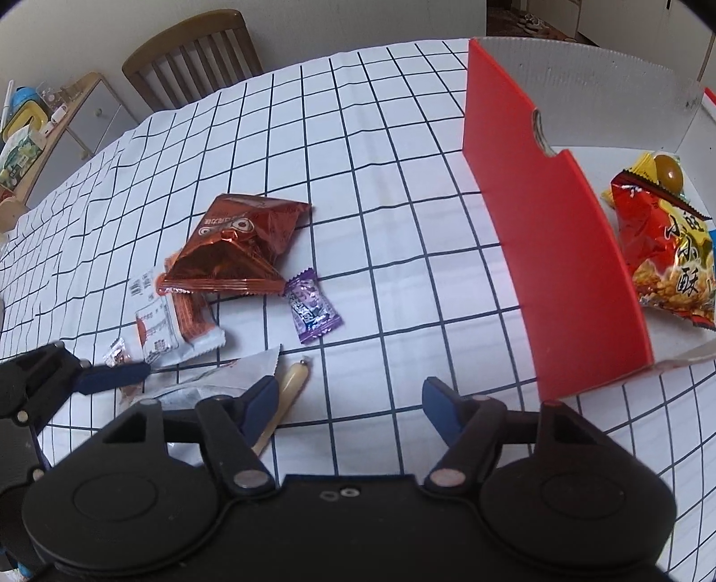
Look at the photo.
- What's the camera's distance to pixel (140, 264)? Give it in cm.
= 27.0
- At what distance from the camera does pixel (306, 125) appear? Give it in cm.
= 29.4
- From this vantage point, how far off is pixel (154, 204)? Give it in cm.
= 29.9
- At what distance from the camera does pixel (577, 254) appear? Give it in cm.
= 11.3
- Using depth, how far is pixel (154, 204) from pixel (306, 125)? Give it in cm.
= 18.0
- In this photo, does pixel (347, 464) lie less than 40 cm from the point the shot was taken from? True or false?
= True.
